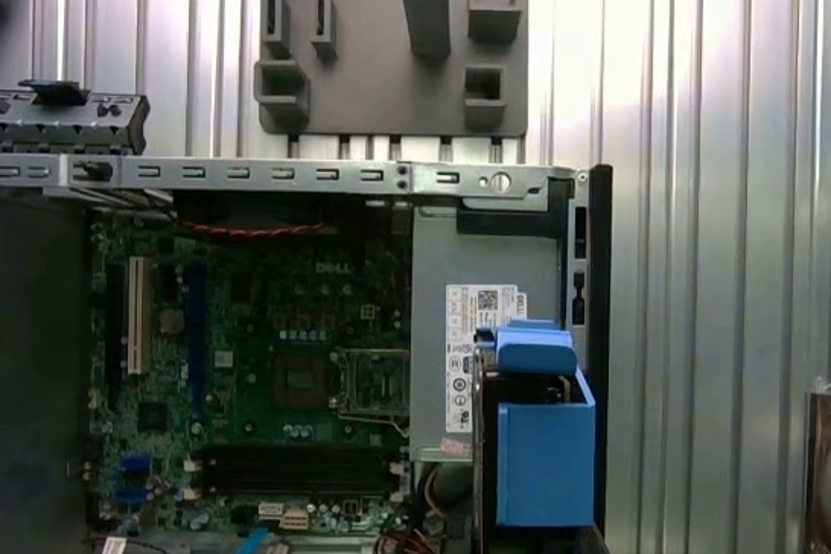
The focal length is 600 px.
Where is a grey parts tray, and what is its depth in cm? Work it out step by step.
Position in the image: (367, 67)
Edges: (264, 32), (526, 35)
Span in pixels = √((526 − 264)² + (35 − 32)²) = 262 px
True span ≈ 19.9 cm
Depth = focal length × true span ÷ span in pixels = 600 × 19.9 ÷ 262 = 45.6 cm
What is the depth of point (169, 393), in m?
0.45
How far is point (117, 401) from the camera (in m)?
0.44
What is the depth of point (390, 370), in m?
0.45
